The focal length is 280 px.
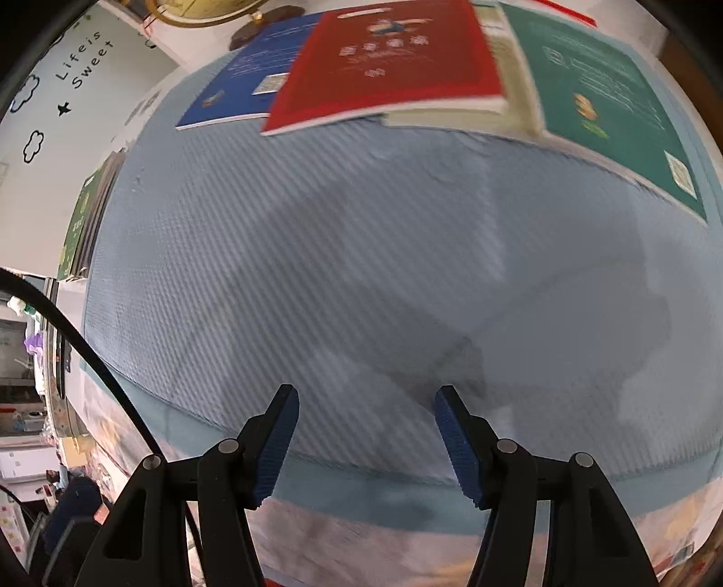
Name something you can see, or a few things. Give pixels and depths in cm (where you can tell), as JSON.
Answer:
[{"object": "teal book", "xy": [609, 108]}, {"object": "blue mat", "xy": [361, 270], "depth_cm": 15.5}, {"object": "pale thick book", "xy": [510, 104], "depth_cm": 12.8}, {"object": "blue book", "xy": [239, 86]}, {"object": "green cover", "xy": [86, 225]}, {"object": "red book", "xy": [393, 59]}]

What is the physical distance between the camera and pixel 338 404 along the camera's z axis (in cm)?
15.4

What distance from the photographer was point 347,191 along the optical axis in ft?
0.531

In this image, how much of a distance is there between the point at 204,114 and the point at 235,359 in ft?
0.932

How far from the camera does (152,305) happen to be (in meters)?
0.210

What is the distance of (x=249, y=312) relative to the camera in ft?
0.571

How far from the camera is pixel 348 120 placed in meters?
0.167

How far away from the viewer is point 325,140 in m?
0.170

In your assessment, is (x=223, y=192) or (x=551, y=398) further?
(x=223, y=192)

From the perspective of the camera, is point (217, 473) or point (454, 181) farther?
point (454, 181)

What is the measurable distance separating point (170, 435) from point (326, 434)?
15.0 cm

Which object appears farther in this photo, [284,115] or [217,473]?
[284,115]

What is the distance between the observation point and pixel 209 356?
0.182 metres

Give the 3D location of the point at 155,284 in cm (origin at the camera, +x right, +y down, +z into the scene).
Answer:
(-19.7, -3.0, 21.1)

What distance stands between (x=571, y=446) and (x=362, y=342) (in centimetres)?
14.1

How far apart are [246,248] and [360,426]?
0.139m

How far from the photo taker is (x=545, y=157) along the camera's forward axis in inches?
5.04

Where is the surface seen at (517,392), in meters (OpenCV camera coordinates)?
(0.082, 0.040, 0.128)
